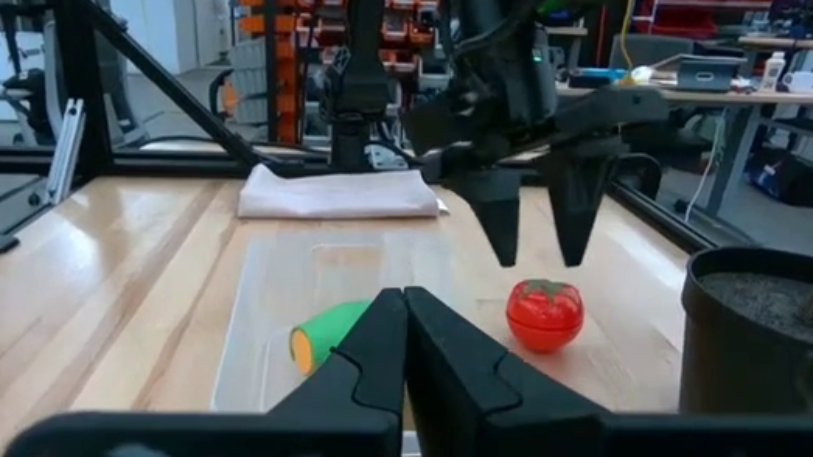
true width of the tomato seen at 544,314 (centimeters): 5
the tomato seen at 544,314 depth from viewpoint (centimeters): 35
